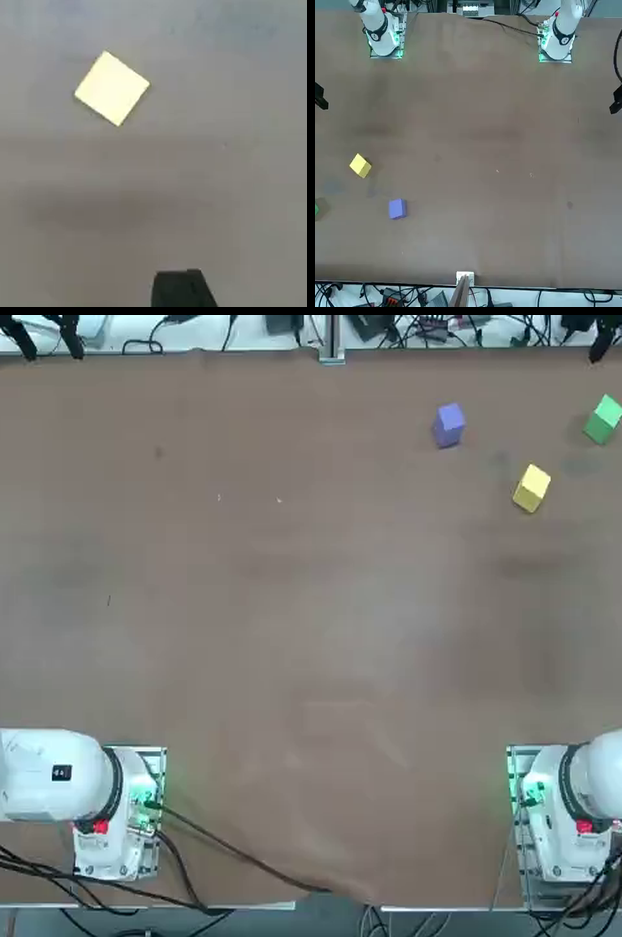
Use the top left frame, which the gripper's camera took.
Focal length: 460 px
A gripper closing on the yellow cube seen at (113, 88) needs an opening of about 65 millimeters.
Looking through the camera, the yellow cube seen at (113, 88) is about 502 millimeters away.
